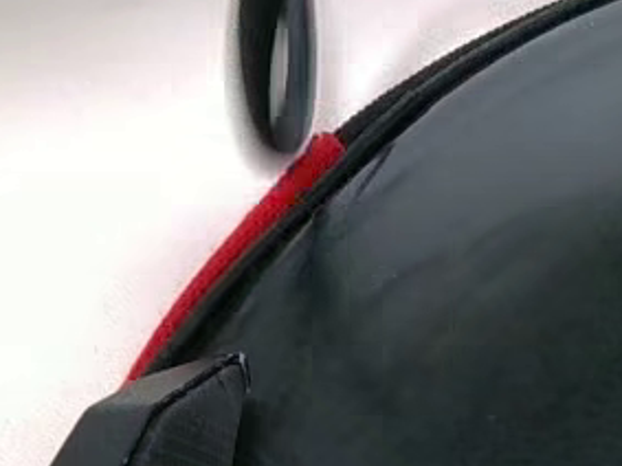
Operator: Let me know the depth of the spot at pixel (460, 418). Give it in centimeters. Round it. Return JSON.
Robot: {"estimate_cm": 10}
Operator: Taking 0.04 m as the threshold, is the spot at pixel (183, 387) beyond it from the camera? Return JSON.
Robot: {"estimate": true}
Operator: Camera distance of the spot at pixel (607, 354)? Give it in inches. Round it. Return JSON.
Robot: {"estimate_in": 4}
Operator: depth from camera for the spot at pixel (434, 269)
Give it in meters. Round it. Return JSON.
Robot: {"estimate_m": 0.11}
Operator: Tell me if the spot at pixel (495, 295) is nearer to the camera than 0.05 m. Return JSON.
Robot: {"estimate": false}
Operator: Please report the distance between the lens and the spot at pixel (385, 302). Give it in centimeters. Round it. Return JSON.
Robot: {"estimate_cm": 11}
